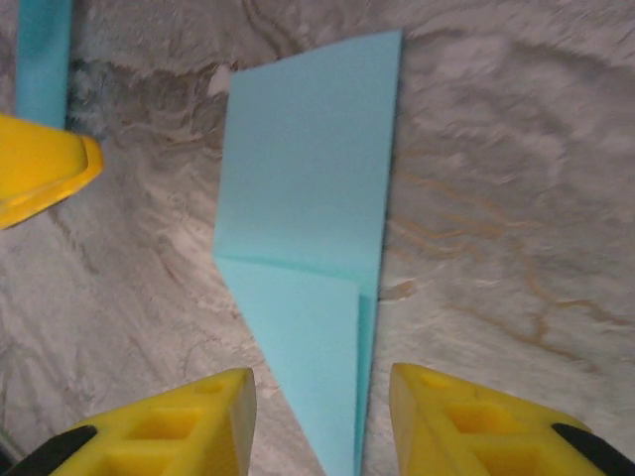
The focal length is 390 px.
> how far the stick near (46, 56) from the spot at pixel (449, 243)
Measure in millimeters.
About 330 mm, straight-line.
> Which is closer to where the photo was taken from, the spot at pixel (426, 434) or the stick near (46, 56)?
Pretty sure it's the spot at pixel (426, 434).
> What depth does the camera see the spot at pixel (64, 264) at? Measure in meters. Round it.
Around 0.30 m.
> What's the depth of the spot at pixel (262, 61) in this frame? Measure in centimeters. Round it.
Maybe 20 cm.
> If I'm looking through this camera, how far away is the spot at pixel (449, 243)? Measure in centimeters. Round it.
Close to 14 cm.
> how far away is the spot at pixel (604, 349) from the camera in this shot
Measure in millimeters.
About 113 mm from the camera.
